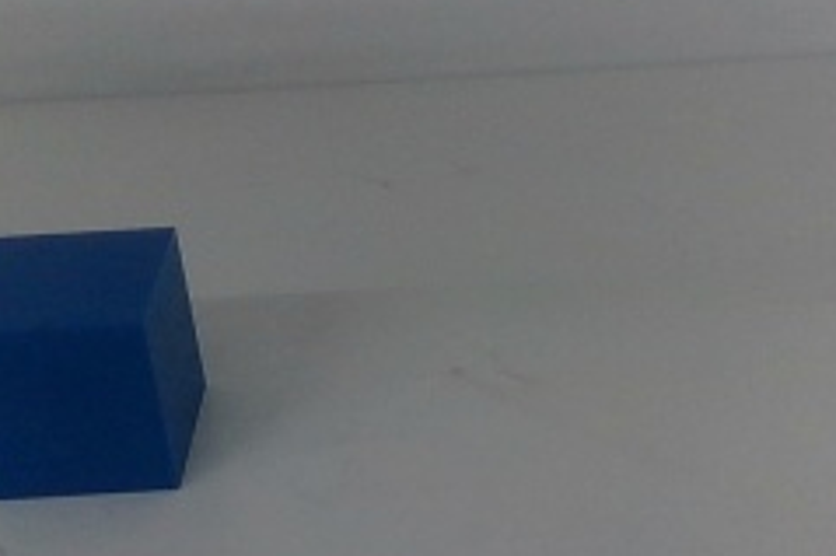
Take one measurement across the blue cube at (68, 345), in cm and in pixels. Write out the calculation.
Actual size ≈ 6.7 cm
Opposite edges: (62, 236), (77, 495)
Size in pixels = √((77 - 62)² + (495 - 236)²) = 259 px
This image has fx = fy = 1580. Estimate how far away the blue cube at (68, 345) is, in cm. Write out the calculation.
Depth = focal length · actual size / size in pixels = 1580 · 6.7 / 259 = 40.9 cm
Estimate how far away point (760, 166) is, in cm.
55.1
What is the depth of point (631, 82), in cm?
62.0
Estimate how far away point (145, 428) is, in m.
0.40
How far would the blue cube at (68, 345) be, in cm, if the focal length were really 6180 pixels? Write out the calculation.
Depth = focal length · actual size / size in pixels = 6180 · 6.7 / 259 = 159.9 cm
